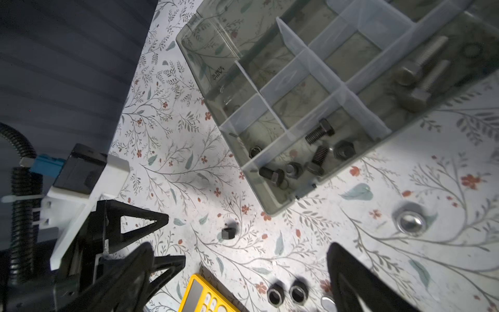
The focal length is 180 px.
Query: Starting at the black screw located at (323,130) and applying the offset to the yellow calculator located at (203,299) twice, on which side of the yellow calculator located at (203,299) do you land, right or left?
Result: left
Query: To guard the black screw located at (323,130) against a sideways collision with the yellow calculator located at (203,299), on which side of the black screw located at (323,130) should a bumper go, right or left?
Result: left
